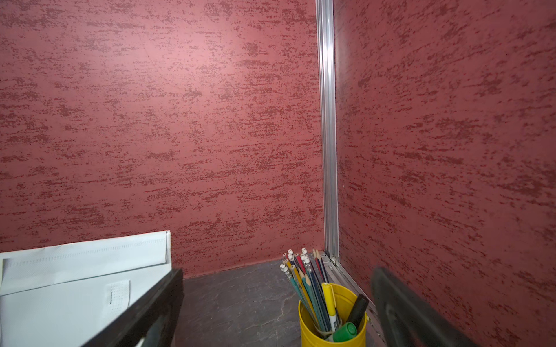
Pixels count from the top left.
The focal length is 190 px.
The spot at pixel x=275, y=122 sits 553 millimeters from the camera.
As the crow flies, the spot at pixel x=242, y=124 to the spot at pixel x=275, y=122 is 92 millimeters.
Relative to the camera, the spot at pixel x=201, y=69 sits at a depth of 490 millimeters.
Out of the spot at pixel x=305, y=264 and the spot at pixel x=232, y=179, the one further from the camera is the spot at pixel x=232, y=179.
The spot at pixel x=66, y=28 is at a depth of 421 millimeters.
